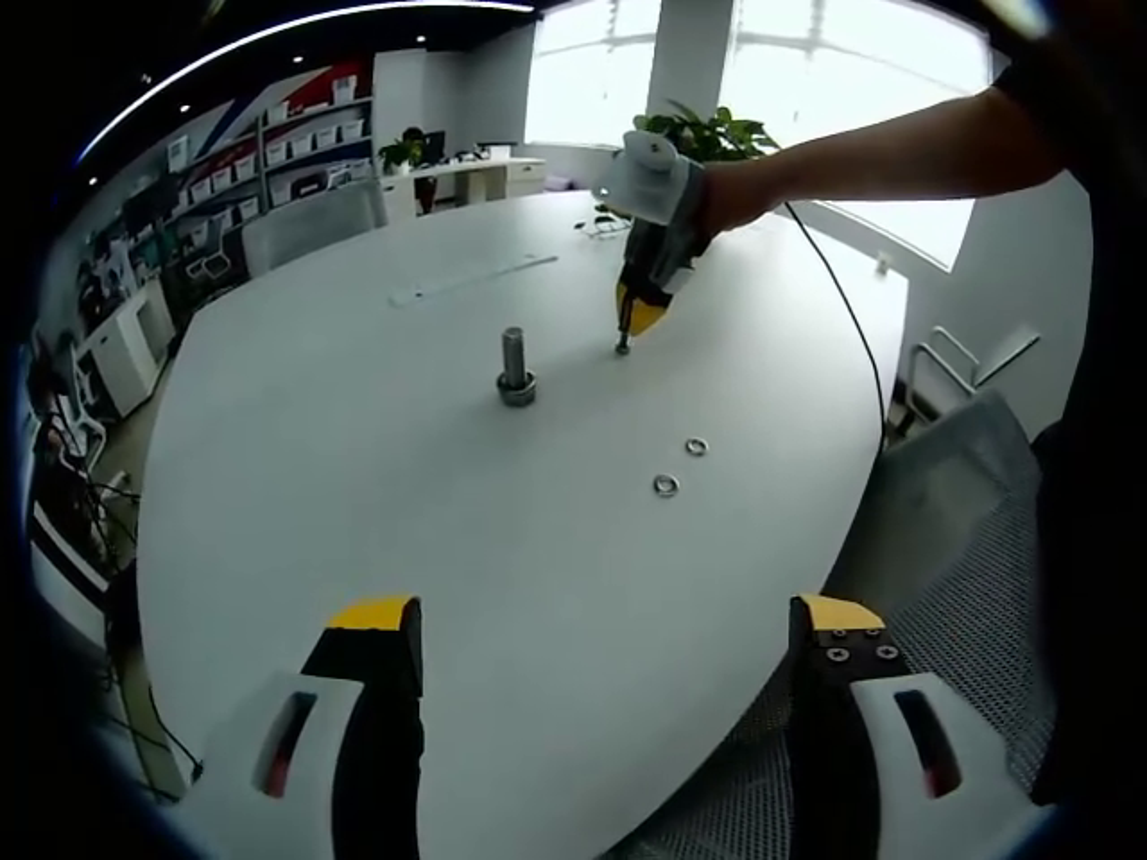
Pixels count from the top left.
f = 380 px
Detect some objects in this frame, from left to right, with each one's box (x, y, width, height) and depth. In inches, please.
white desk: [140, 192, 738, 668]; 9.2 in
green potted plant: [378, 138, 43, 38]; 85.4 in
white desk: [380, 158, 165, 66]; 108.4 in
metal ring: [652, 475, 27, 23]; 10.9 in

